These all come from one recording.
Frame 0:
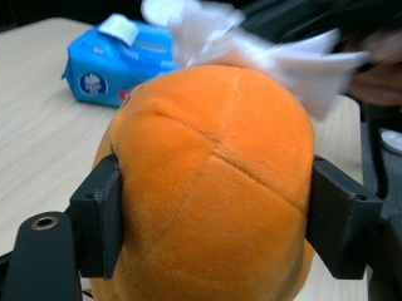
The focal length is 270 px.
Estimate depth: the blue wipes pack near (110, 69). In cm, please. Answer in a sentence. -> The blue wipes pack near (110, 69) has a depth from the camera of 30 centimetres.
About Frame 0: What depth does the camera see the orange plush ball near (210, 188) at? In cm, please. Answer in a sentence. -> The camera's distance to the orange plush ball near (210, 188) comes out to 7 centimetres.
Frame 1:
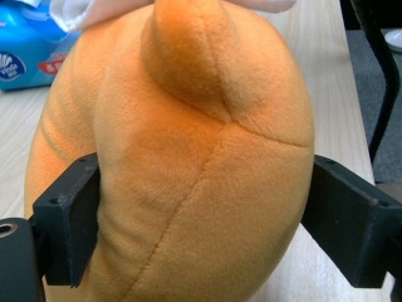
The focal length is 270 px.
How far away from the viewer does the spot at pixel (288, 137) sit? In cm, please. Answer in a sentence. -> The z-distance from the camera to the spot at pixel (288, 137) is 7 centimetres.
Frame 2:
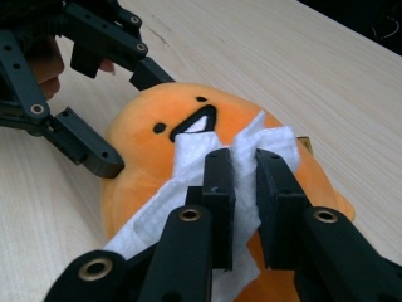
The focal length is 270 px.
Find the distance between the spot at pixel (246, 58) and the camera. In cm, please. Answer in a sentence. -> The distance from the camera to the spot at pixel (246, 58) is 38 centimetres.
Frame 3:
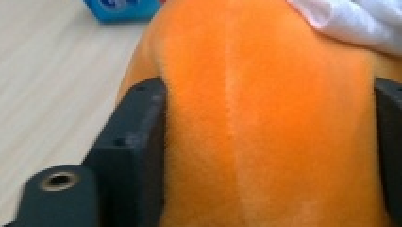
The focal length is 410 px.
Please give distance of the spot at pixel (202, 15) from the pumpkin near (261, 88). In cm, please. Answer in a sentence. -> The Euclidean distance from the spot at pixel (202, 15) to the pumpkin near (261, 88) measures 2 centimetres.
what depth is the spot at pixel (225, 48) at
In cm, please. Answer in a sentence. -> The spot at pixel (225, 48) is at a depth of 9 centimetres.
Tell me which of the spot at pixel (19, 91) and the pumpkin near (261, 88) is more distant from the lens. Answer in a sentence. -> Between the spot at pixel (19, 91) and the pumpkin near (261, 88), the object deeper in the scene is the spot at pixel (19, 91).
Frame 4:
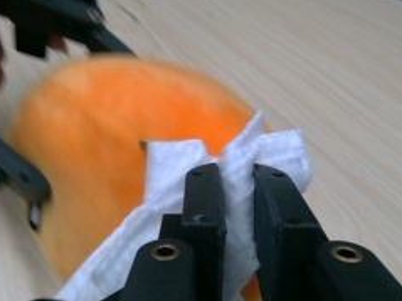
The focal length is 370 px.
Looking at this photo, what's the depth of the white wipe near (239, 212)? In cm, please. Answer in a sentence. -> The white wipe near (239, 212) is at a depth of 10 centimetres.
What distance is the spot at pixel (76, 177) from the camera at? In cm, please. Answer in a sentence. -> The distance between the lens and the spot at pixel (76, 177) is 14 centimetres.
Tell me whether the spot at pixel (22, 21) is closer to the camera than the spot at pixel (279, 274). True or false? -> false
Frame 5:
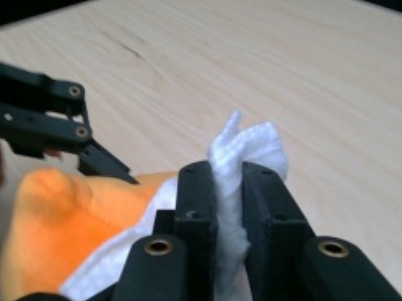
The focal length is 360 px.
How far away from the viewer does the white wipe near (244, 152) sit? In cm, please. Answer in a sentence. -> In this image, the depth of the white wipe near (244, 152) is roughly 11 centimetres.
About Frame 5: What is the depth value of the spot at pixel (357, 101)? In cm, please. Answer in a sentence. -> From the lens, the spot at pixel (357, 101) is about 35 centimetres away.
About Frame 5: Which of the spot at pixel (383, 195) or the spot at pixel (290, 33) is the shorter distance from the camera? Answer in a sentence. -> Comparing how far the spot at pixel (383, 195) and the spot at pixel (290, 33) are from the camera, the nearer is the spot at pixel (383, 195).
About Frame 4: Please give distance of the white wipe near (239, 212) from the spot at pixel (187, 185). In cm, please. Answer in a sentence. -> Measured point to point, the white wipe near (239, 212) and the spot at pixel (187, 185) are 2 centimetres apart.
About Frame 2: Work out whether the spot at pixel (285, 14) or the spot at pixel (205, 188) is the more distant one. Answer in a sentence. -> Checking the spot at pixel (285, 14) against the spot at pixel (205, 188), the farther from the camera turns out to be the spot at pixel (285, 14).
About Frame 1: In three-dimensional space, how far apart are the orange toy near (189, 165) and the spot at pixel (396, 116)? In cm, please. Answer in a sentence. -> The distance separating the orange toy near (189, 165) and the spot at pixel (396, 116) is roughly 126 centimetres.
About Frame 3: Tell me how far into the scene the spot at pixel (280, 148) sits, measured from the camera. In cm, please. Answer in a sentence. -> The camera's distance to the spot at pixel (280, 148) comes out to 8 centimetres.
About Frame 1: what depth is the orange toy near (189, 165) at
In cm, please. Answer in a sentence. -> The camera is separated from the orange toy near (189, 165) by 6 centimetres.
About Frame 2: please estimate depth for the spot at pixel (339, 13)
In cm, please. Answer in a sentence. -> The camera sees the spot at pixel (339, 13) at a depth of 142 centimetres.
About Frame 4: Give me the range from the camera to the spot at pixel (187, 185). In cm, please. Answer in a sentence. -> The distance from the camera to the spot at pixel (187, 185) is 9 centimetres.
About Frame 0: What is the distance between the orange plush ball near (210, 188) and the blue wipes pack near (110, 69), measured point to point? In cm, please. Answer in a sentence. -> The orange plush ball near (210, 188) and the blue wipes pack near (110, 69) are 27 centimetres apart.
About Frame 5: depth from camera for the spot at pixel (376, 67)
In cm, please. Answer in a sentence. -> The camera sees the spot at pixel (376, 67) at a depth of 40 centimetres.
